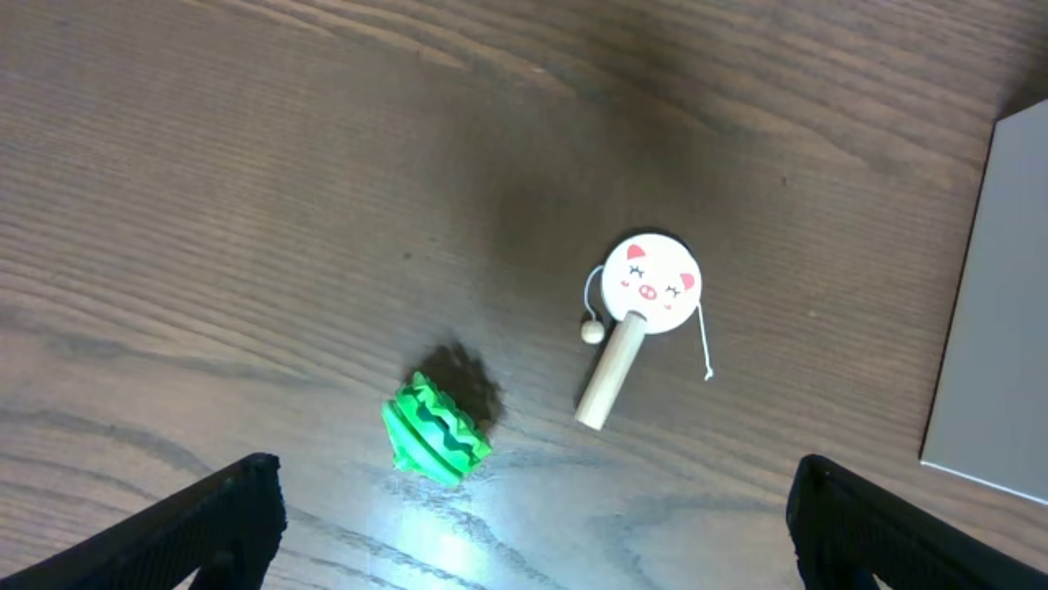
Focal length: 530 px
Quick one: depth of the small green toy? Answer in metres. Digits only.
0.227
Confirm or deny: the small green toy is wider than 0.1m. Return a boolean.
false
